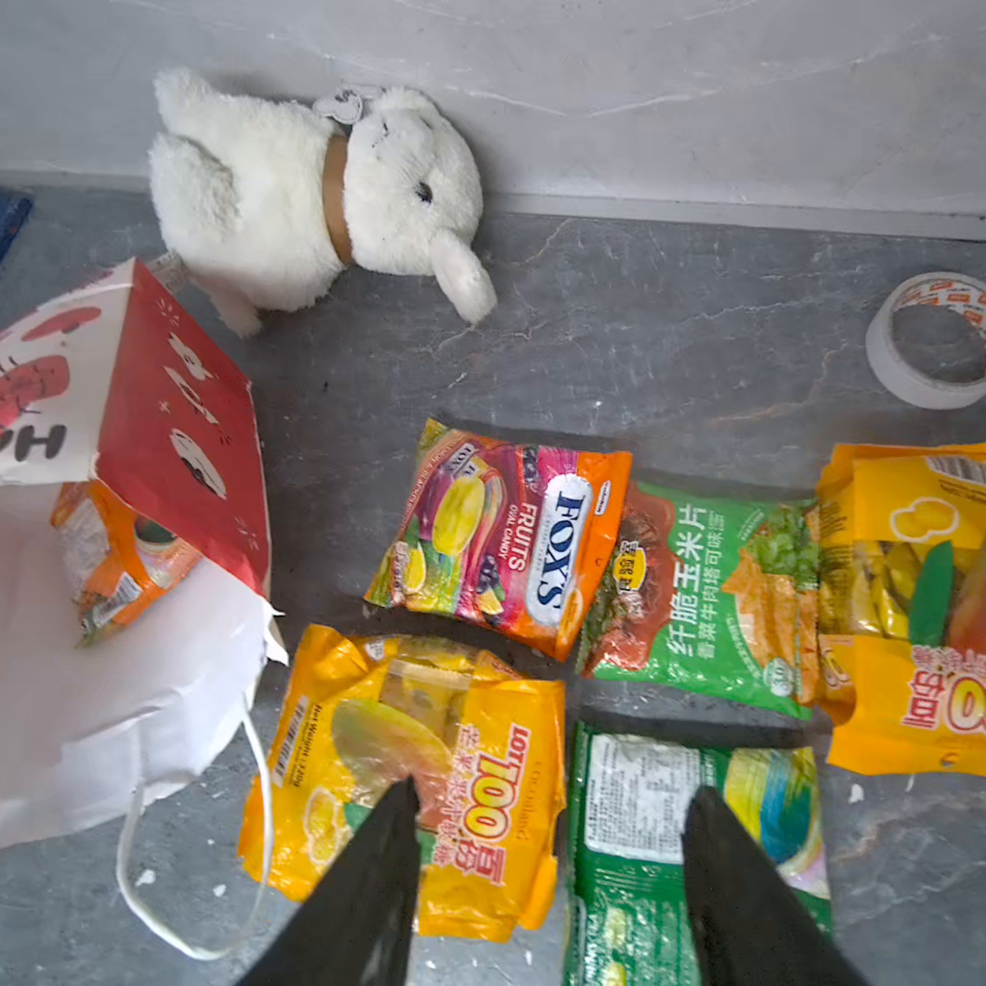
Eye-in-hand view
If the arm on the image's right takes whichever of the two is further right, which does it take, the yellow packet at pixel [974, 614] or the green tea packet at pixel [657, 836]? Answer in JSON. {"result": "the yellow packet"}
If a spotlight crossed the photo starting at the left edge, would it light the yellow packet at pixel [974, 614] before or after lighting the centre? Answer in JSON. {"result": "after"}
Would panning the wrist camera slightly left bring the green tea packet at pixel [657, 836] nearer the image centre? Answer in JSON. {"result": "no"}
